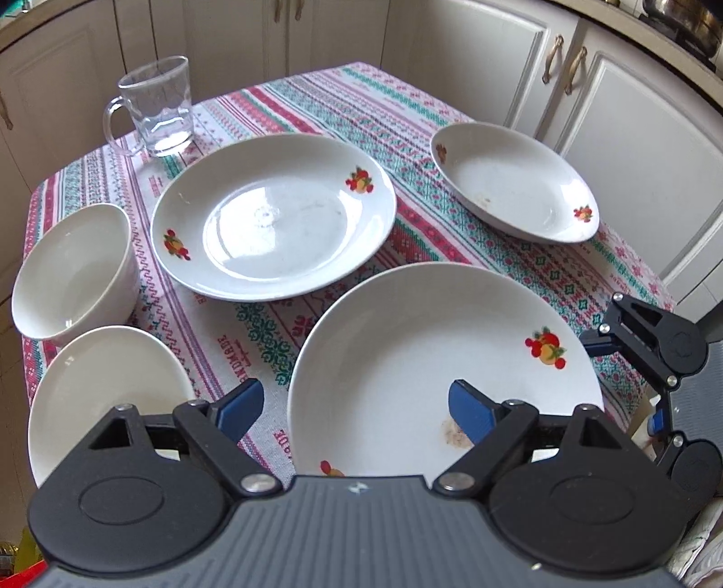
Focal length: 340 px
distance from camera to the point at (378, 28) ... 34.0 inches
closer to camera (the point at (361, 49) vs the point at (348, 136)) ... the point at (348, 136)
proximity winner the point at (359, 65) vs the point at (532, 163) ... the point at (532, 163)
